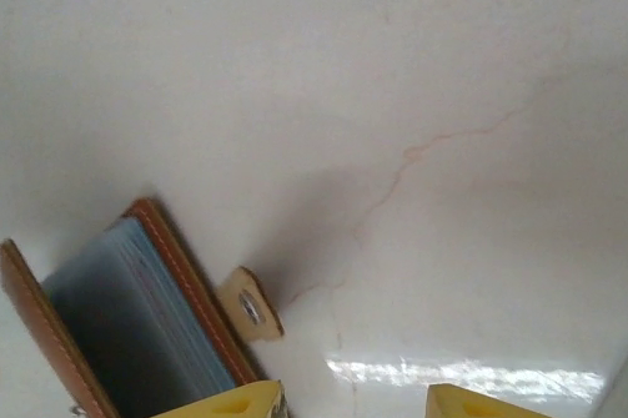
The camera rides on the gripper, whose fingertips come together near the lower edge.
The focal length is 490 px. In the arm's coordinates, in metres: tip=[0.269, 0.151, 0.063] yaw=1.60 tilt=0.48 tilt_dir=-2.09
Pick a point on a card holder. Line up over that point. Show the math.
Card holder: at (131, 330)
Going straight down, the gripper lands at: (429, 312)
Gap right in the image ≈ -0.096 m
Gap up in the image ≈ -0.015 m
Image right, in the arm's axes = (cos(yaw), sin(yaw)) = (cos(1.60), sin(1.60)) = (-0.029, 1.000)
Image up, in the arm's axes = (-sin(yaw), cos(yaw)) = (-1.000, -0.029)
Move = gap right × image right + gap up × image up = -0.096 × (-0.029, 1.000) + (-0.015) × (-1.000, -0.029) = (0.018, -0.096) m
Goal = tip + move = (0.269, 0.151) + (0.018, -0.096) = (0.287, 0.055) m
Length of the move = √(0.018² + (-0.096)²) = 0.098 m
Already lined up (within 0.02 m)? 0.098 ≥ 0.02, so no
